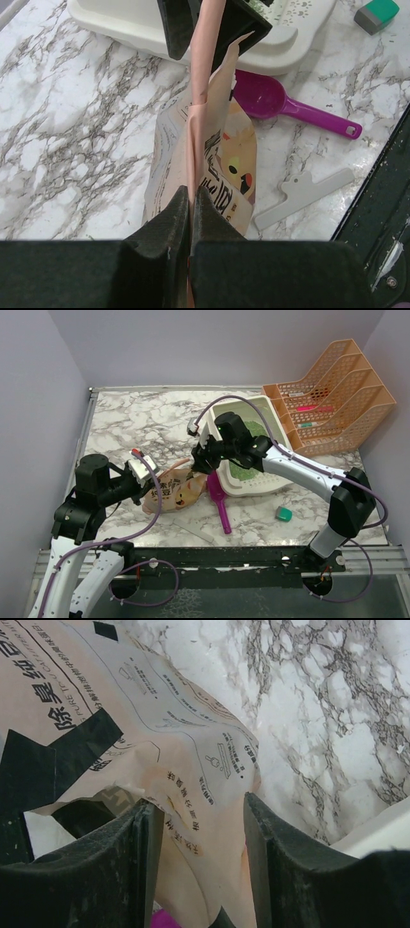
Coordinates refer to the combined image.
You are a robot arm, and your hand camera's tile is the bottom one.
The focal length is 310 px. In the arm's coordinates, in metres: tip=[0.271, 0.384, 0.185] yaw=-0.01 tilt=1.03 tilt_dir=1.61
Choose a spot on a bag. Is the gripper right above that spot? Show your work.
Bag: at (18, 693)
Going straight down, the gripper lands at: (208, 800)
Gap right in the image: about -0.069 m
Gap up in the image: about 0.041 m
Image right, in the arm's axes = (cos(yaw), sin(yaw)) = (cos(-0.01), sin(-0.01)) = (1.000, -0.010)
Image up, in the arm's axes = (-sin(yaw), cos(yaw)) = (0.010, 1.000)
Move = gap right * image right + gap up * image up = -0.069 * (1.000, -0.010) + 0.041 * (0.010, 1.000) = (-0.069, 0.042) m
New position = tip + move = (0.271, 0.384) + (-0.069, 0.042) = (0.202, 0.426) m
Distance to move = sqrt((-0.069)^2 + 0.042^2) = 0.081 m
Lined up (within 0.02 m)? 0.081 >= 0.02, so no
